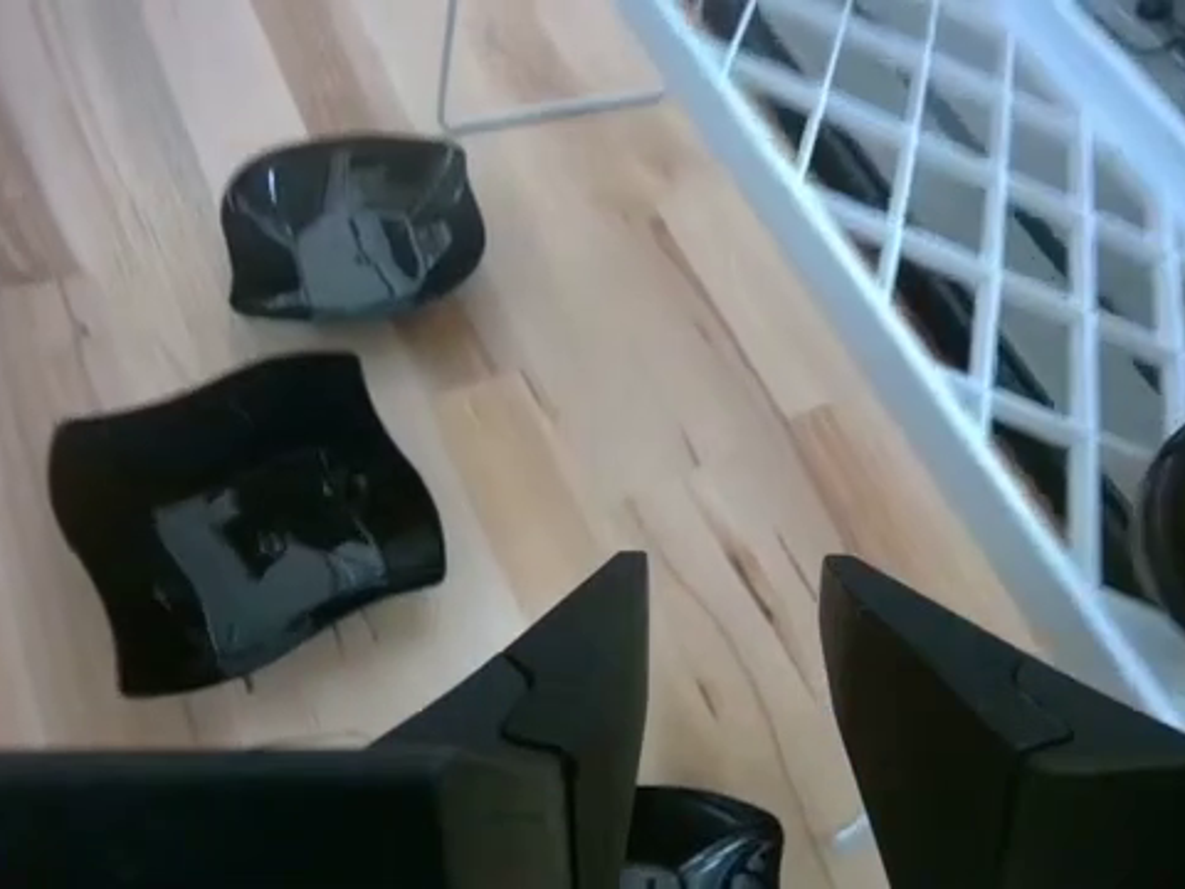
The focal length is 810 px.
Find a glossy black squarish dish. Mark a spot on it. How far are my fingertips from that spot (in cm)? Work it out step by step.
Where the fingertips would meet: pixel (736, 584), depth: about 10.9 cm
Glossy black squarish dish: pixel (240, 495), depth: about 25.5 cm
Forward = object depth - fingertip depth = 25.5 - 10.9 = 14.6 cm
Right of the fingertips: about -14.4 cm
Down from the fingertips: about -0.3 cm
Straight-line distance = sqrt(forward^2 + right^2 + down^2) = sqrt(14.6^2 + (-14.4)^2 + (-0.3)^2) = 20.5 cm
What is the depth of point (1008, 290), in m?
0.185
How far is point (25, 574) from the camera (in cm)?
23.1
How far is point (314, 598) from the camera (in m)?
0.247
